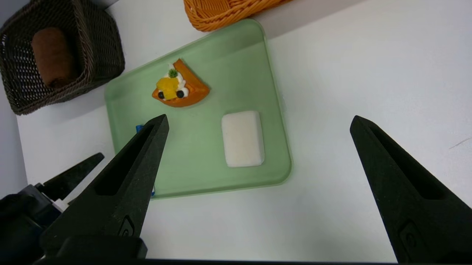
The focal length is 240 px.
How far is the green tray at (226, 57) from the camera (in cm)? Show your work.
Real span ≈ 27.1 cm
Edge pixels: (180, 48), (210, 191)
Apparent span = √((210 - 180)² + (191 - 48)²) = 146 px
Distance from the camera = focal length · real span / apparent span = 240 · 27.1 / 146 = 44.5 cm
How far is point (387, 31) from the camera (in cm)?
30.9
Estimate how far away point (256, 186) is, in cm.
38.7
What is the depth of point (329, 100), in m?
0.342
